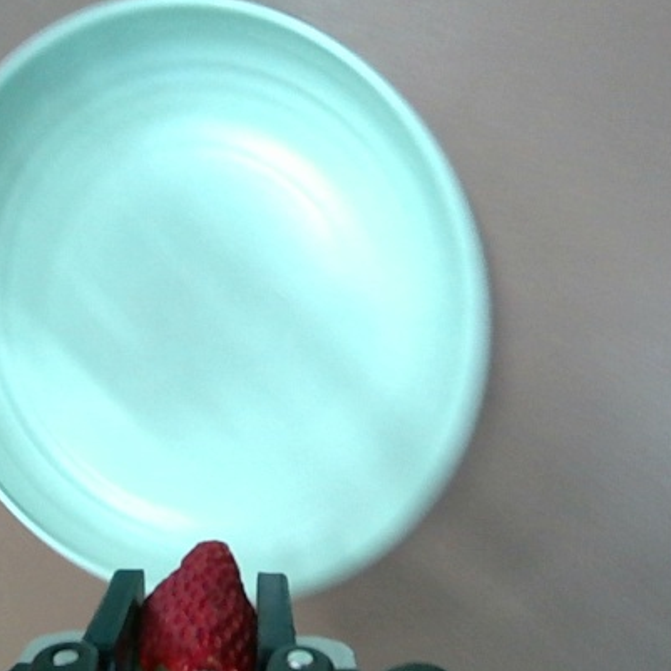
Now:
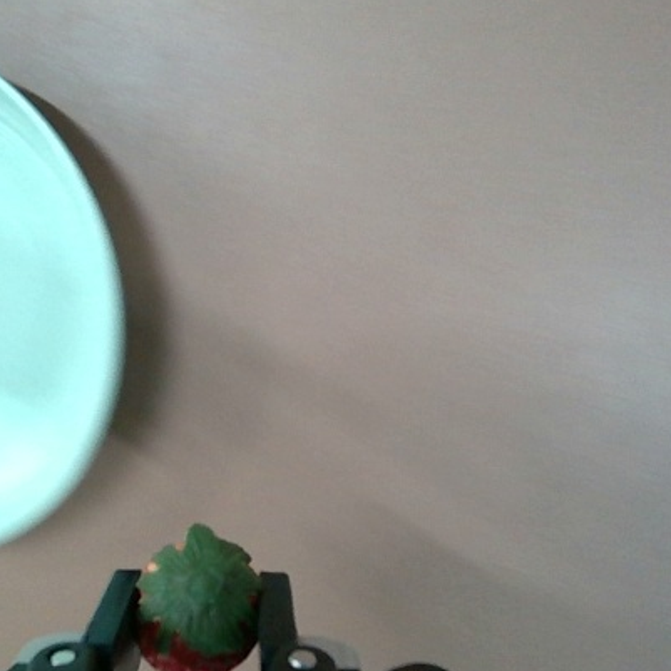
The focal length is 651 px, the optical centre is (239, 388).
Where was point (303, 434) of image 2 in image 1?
[593, 582]
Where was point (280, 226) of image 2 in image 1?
[660, 362]
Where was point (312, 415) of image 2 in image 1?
[612, 567]
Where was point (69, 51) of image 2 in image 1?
[474, 90]
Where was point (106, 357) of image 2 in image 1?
[422, 458]
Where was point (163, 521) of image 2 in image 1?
[393, 616]
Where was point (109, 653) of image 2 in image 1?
on the gripper
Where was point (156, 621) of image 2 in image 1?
moved
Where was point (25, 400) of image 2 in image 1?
[287, 458]
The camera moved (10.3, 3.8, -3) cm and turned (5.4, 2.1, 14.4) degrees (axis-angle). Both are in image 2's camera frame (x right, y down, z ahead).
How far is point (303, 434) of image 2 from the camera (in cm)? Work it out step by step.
Same point in image 1: (593, 582)
Lens distortion: small
Corrected for the turn = (593, 582) rotated by (-5.4, -2.1, -14.4) degrees = (616, 552)
Parallax in x = 616 − 303 = 313 px
Pixels from centre = 616 − 239 = 377 px
Depth = (focal length × move right − pixels from centre × move ahead) / parallax = (651 × 10.3 − 377 × (-3)) / 313 = (6705.3 − (-1131)) / 313 = 7836.3 / 313 = 25.0 cm
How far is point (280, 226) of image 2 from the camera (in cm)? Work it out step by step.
Same point in image 1: (660, 362)
Lens distortion: small
Corrected for the turn = (660, 362) rotated by (-5.4, -2.1, -14.4) degrees = (613, 325)
Parallax in x = 613 − 280 = 333 px
Pixels from centre = 613 − 239 = 374 px
Depth = (focal length × move right − pixels from centre × move ahead) / parallax = (651 × 10.3 − 374 × (-3)) / 333 = (6705.3 − (-1122)) / 333 = 7827.3 / 333 = 23.5 cm
